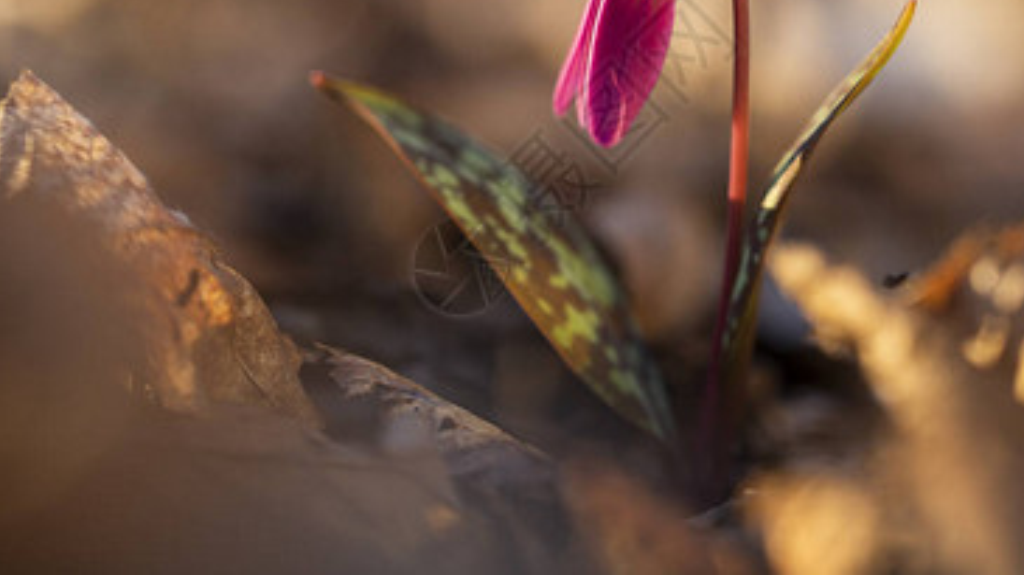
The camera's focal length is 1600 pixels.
Which lies at the greater depth: pixel (789, 413) or the dried plant debris near (158, 251)? Tell me briefly.
Answer: That would be pixel (789, 413).
What's the z-distance of the green foliage near (784, 189) from the camera? Tell me briefly.
Answer: Maybe 22.3 centimeters.
Tell me the distance from the viewpoint to the spotted leaf near (526, 253). Tell me briefly.
Answer: 24.0 centimeters, roughly.
